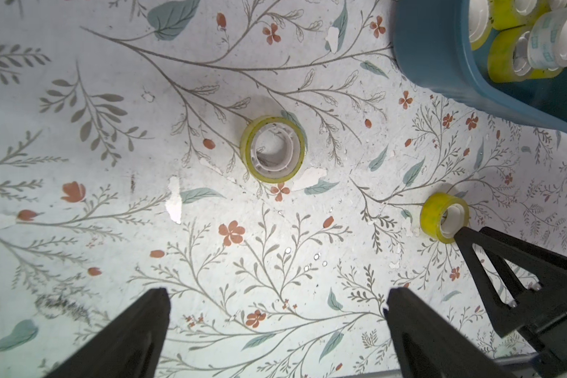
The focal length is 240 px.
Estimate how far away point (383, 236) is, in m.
0.236
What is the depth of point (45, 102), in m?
0.129
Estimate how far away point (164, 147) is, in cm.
15.4
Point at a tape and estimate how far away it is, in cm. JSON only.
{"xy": [444, 215], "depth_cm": 25.6}
